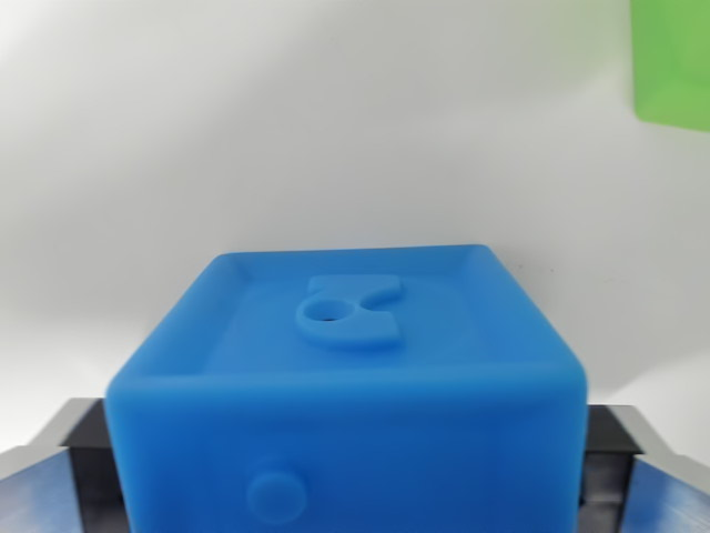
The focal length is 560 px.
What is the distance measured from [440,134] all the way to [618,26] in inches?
1.40

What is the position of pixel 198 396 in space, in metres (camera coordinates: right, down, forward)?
(-0.019, 0.015, 0.065)

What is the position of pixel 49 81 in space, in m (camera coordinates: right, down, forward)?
(-0.057, -0.034, 0.103)

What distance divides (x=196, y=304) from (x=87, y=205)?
4.0 cm

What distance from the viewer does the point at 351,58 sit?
0.101m

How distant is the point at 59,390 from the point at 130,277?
3.2 cm

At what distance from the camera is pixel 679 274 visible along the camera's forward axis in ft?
0.373

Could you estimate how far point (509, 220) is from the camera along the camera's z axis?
110mm

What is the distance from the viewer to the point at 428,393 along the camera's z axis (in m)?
0.066

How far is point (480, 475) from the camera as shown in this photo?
69 millimetres

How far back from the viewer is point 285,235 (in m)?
0.111

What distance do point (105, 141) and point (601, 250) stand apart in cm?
9.8

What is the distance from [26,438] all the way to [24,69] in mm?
79

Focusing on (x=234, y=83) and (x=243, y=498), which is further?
(x=234, y=83)

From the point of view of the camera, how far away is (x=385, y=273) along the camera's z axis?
106 millimetres

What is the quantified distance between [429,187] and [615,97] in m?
0.037

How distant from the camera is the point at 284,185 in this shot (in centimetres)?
10.9

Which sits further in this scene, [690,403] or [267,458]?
[690,403]

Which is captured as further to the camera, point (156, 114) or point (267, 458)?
point (156, 114)

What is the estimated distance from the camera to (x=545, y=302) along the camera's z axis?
115 mm

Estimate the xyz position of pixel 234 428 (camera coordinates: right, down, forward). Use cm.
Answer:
(-1.5, 1.9, 6.5)
